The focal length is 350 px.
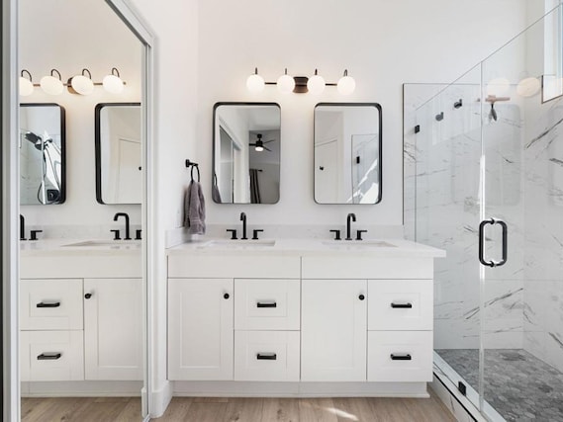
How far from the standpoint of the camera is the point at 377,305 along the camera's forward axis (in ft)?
6.60

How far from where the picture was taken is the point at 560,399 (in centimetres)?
153

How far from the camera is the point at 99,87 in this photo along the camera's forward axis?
1362 mm

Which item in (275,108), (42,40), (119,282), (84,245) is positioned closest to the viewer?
(42,40)

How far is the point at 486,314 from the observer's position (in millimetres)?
1840

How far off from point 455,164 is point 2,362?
2.34 metres

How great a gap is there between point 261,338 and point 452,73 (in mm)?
2294

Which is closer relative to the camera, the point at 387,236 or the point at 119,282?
the point at 119,282

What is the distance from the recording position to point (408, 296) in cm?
201

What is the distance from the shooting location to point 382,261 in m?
2.01

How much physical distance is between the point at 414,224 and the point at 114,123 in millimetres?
2068

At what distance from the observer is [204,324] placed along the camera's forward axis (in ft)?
6.63

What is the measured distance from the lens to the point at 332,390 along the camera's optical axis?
6.84 ft

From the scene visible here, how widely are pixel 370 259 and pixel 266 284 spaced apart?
0.61 meters

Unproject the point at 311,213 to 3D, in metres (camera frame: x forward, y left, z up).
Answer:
(2.62, -0.22, -0.02)

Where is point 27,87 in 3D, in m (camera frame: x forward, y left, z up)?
(1.01, 0.72, 0.35)

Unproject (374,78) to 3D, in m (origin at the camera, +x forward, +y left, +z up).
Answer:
(2.61, -0.69, 0.98)

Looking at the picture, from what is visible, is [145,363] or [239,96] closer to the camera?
[145,363]

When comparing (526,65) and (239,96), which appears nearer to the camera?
(526,65)

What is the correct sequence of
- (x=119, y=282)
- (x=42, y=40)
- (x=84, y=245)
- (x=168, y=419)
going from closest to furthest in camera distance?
(x=42, y=40), (x=84, y=245), (x=119, y=282), (x=168, y=419)

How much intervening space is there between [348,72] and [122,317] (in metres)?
2.19

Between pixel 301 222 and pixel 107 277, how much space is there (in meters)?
1.46

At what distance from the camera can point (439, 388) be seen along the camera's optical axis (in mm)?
2067
